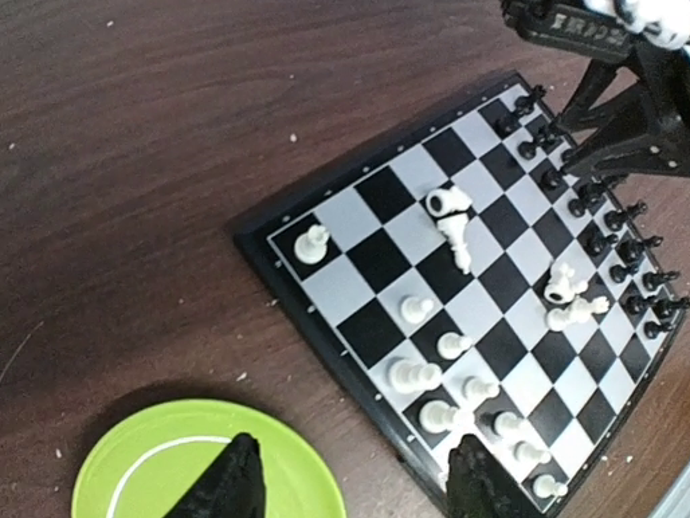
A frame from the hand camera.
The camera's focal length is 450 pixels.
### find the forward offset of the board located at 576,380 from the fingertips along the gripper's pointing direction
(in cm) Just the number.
14.8

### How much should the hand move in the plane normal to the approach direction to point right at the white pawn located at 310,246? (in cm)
left by 2.6 / down by 2.7

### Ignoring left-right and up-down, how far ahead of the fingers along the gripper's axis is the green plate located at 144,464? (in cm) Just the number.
6.8

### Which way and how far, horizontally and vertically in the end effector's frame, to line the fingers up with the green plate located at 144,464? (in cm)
left by 11.5 / down by 11.8

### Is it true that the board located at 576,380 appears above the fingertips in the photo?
yes

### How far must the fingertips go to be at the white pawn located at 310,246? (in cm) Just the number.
16.1

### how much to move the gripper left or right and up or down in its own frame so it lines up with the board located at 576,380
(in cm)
right by 15.6 / down by 13.1

